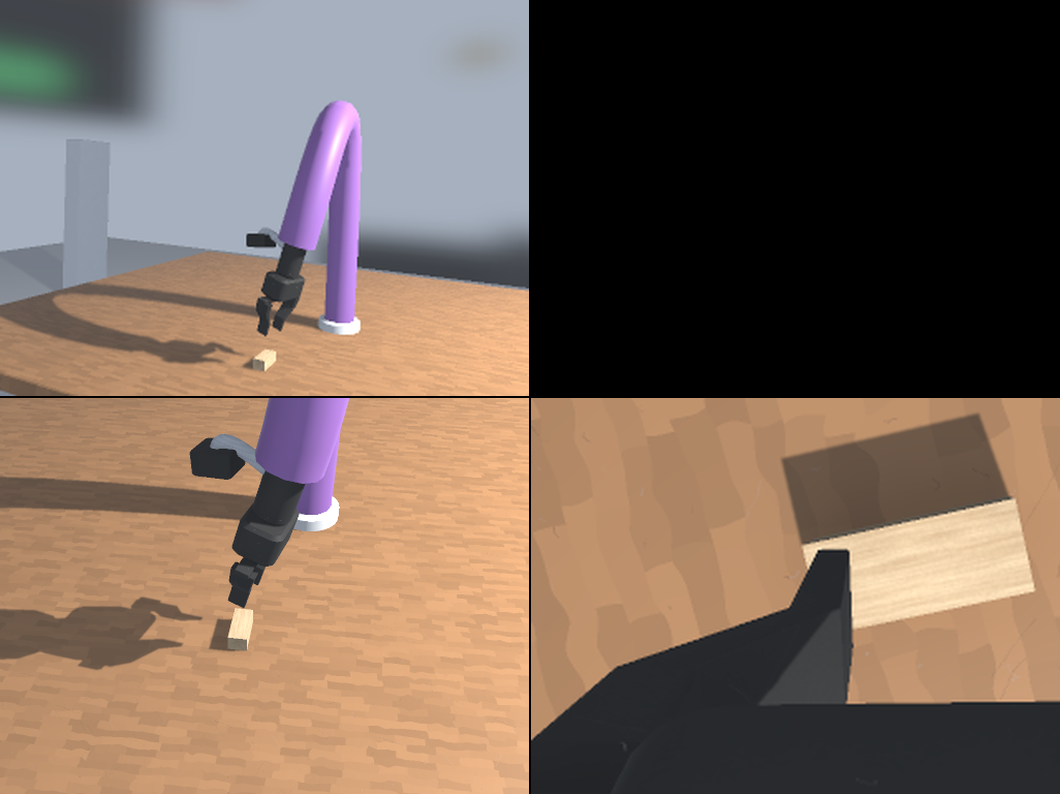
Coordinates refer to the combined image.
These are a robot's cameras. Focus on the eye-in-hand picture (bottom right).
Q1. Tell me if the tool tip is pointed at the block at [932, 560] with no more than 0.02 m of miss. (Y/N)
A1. Y

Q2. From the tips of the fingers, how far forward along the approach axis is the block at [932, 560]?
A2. About 40 mm

